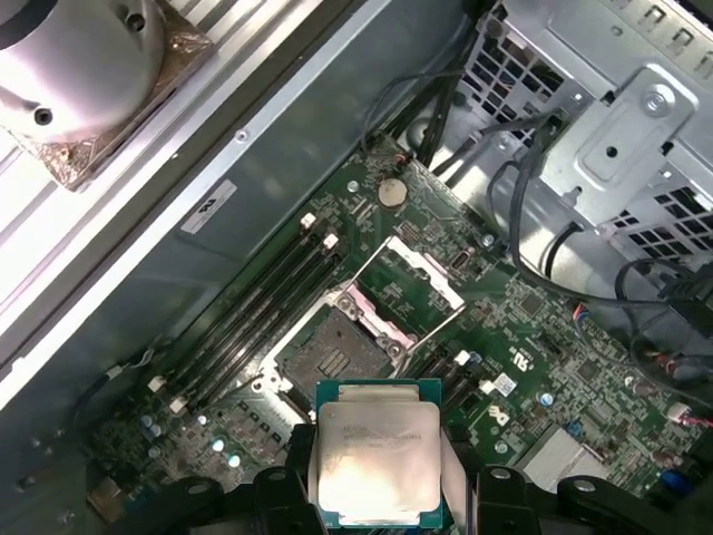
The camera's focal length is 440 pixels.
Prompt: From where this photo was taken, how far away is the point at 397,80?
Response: 273 millimetres

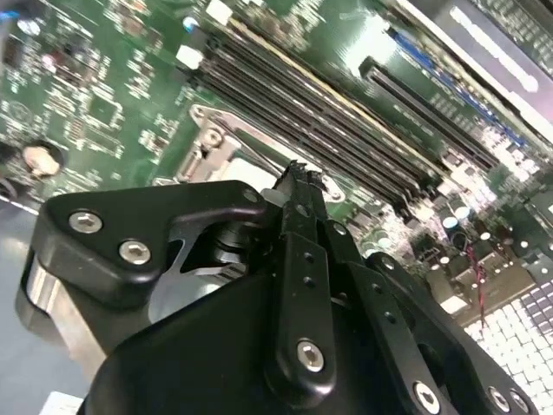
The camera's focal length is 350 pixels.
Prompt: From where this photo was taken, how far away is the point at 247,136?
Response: 187 millimetres

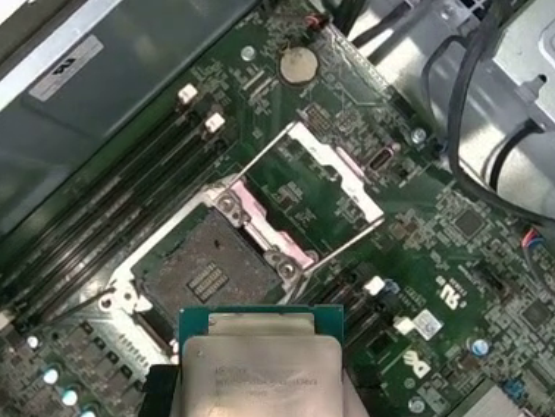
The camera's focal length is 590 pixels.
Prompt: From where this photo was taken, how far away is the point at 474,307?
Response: 318 millimetres

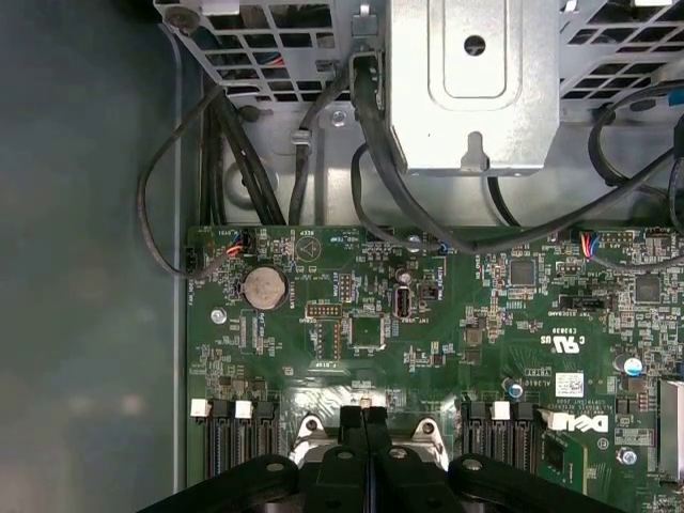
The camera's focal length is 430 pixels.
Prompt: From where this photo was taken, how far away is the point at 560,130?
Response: 214 millimetres

